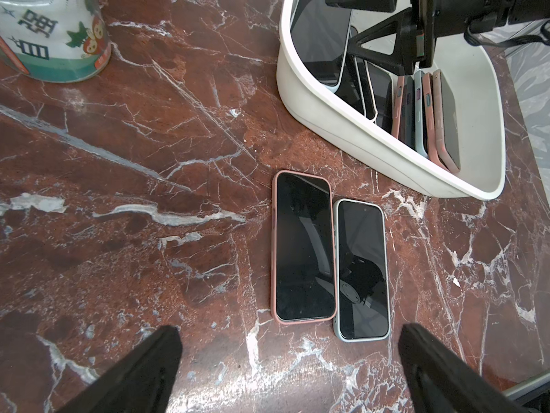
Q: Estimate the distance between the camera and the surface at (143, 205).
A: The image puts the surface at (143, 205) at a depth of 8.4 inches.
Q: Estimate depth: the surface at (267, 189).
A: By my estimate, the surface at (267, 189) is 10.2 inches from the camera.
Q: What is the depth value of the surface at (142, 334)?
A: The surface at (142, 334) has a depth from the camera of 7.6 inches.
Q: Distance of the surface at (512, 392) from the lens?
A: The surface at (512, 392) lies at roughly 12.6 inches from the camera.
Q: I'd like to know the distance between the surface at (103, 362) and the surface at (512, 392).
A: Taking depth into account, the surface at (103, 362) and the surface at (512, 392) are 20.5 inches apart.
Q: Are the camera and the surface at (46, 287) less than 13 inches apart? Reply YES or NO.
A: YES
